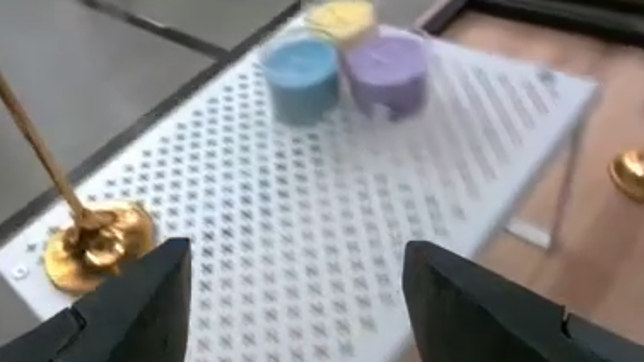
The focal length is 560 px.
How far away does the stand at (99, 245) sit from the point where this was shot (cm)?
30.3 centimeters

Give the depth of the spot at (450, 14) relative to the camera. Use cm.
70.3 centimeters

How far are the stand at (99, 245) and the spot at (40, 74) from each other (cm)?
270.7 centimeters

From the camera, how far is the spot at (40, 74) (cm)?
261.4 centimeters

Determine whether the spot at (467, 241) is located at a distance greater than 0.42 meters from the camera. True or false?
false

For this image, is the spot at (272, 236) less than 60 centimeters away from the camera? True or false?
true

